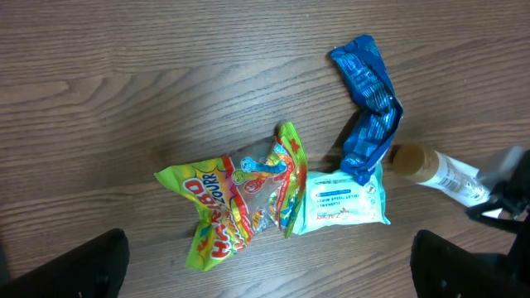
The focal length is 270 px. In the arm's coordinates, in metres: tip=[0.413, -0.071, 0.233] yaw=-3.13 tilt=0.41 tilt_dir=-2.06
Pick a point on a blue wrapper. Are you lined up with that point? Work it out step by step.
Blue wrapper: at (358, 59)
Spot straight below the gripper: (228, 161)
Error right in the image ~ 0.153 m
Error up in the image ~ 0.118 m
Image right, in the arm's axes = (cos(yaw), sin(yaw)) = (cos(-3.13), sin(-3.13)) = (-1.000, -0.012)
Image up, in the arm's axes = (-sin(yaw), cos(yaw)) = (0.012, -1.000)
Move = error right * image right + error up * image up = 0.153 * (-1.000, -0.012) + 0.118 * (0.012, -1.000) = (-0.152, -0.120) m
Target = tip + move = (0.413, -0.071) + (-0.152, -0.120) = (0.261, -0.191) m
Distance to move = sqrt((-0.152)**2 + (-0.120)**2) = 0.194 m
Lined up (within 0.02 m)? 0.194 >= 0.02, so no
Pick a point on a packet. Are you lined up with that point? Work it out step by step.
Packet: at (341, 202)
Spot straight below the gripper: (228, 161)
Error right in the image ~ 0.139 m
Error up in the image ~ -0.055 m
Image right, in the arm's axes = (cos(yaw), sin(yaw)) = (cos(-3.13), sin(-3.13)) = (-1.000, -0.012)
Image up, in the arm's axes = (-sin(yaw), cos(yaw)) = (0.012, -1.000)
Move = error right * image right + error up * image up = 0.139 * (-1.000, -0.012) + (-0.055) * (0.012, -1.000) = (-0.140, 0.053) m
Target = tip + move = (0.413, -0.071) + (-0.140, 0.053) = (0.273, -0.018) m
Distance to move = sqrt((-0.140)**2 + 0.053**2) = 0.150 m
Lined up (within 0.02 m)? 0.150 >= 0.02, so no
